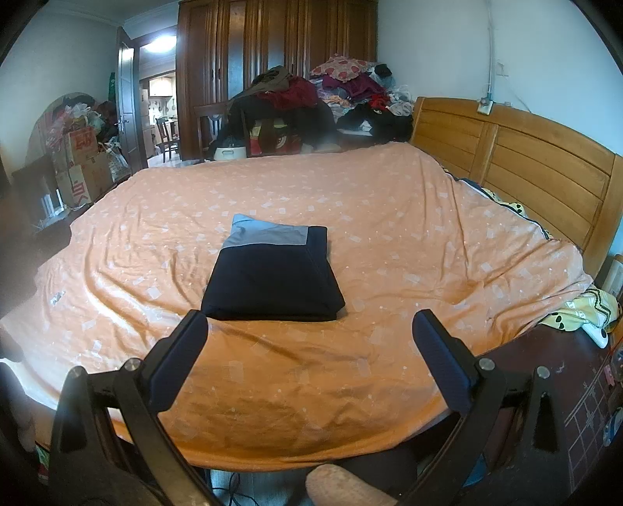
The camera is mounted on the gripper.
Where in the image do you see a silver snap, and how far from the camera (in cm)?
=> no silver snap in this image
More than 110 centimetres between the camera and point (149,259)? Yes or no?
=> no
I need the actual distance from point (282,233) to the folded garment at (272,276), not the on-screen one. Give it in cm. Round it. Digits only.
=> 17
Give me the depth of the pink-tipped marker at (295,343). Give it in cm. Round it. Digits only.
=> not in view
